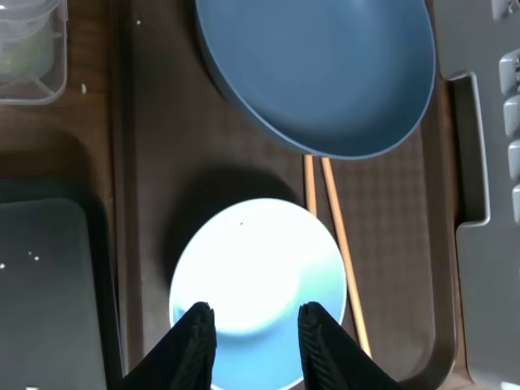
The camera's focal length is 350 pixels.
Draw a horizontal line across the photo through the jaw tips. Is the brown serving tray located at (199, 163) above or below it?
above

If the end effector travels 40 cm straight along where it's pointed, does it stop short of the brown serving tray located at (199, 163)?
no

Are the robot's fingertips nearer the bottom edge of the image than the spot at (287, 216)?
yes

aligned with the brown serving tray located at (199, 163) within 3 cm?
no

